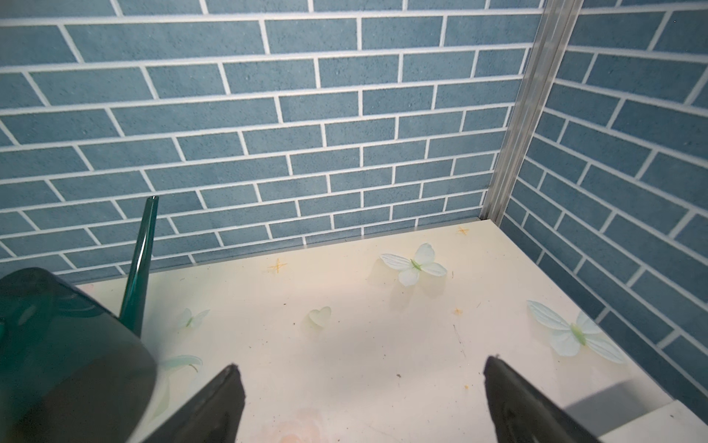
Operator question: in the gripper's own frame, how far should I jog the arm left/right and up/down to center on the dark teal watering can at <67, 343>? 0.232 meters left and 0.076 meters down
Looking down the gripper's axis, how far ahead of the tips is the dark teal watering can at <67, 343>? 0.074 meters
